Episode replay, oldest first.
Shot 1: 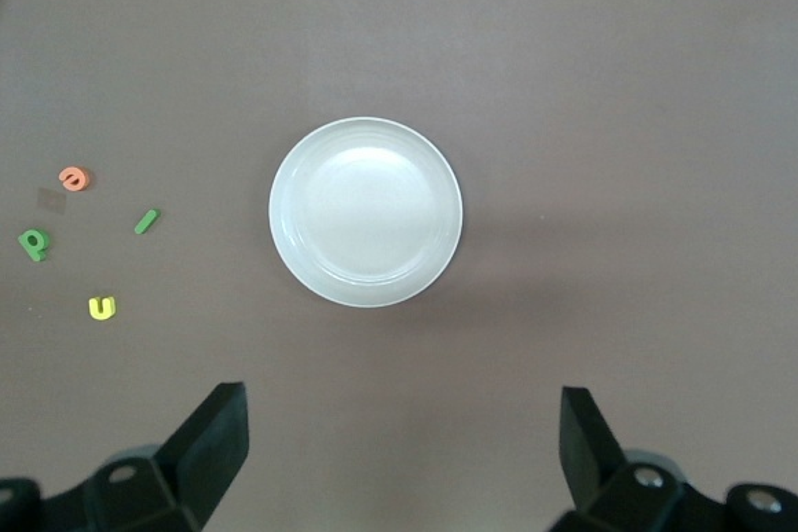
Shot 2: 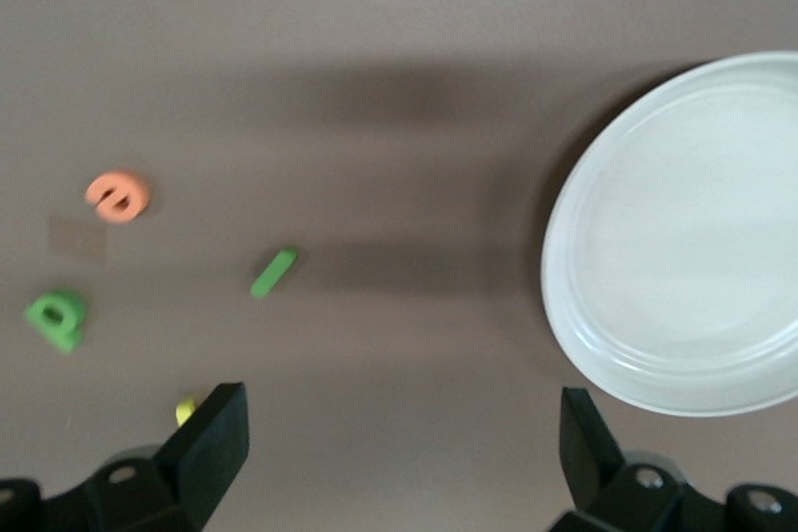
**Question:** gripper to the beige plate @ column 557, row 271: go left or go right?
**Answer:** right

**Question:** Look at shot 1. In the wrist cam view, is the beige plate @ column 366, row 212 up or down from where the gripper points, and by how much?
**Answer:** up by 0.4 centimetres

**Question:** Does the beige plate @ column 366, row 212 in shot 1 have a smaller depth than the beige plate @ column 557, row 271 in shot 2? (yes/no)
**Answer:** no

